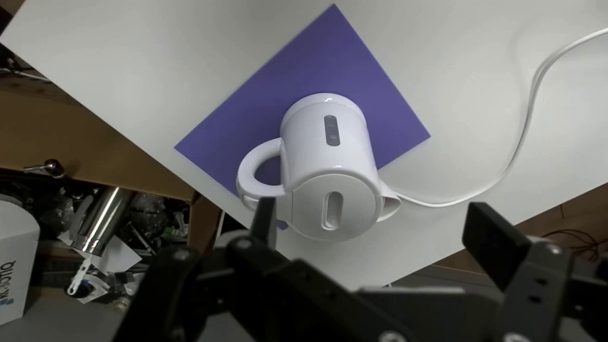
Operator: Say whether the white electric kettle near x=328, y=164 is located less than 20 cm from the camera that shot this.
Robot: no
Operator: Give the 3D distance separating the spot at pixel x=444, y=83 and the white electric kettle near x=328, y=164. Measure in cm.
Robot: roughly 25.6 cm
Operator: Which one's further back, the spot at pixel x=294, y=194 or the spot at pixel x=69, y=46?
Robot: the spot at pixel x=69, y=46
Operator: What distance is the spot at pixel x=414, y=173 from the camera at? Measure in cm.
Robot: roughly 61.5 cm
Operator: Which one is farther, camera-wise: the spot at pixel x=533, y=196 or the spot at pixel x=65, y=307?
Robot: the spot at pixel x=65, y=307
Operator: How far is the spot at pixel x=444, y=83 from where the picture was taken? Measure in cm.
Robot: roughly 52.0 cm
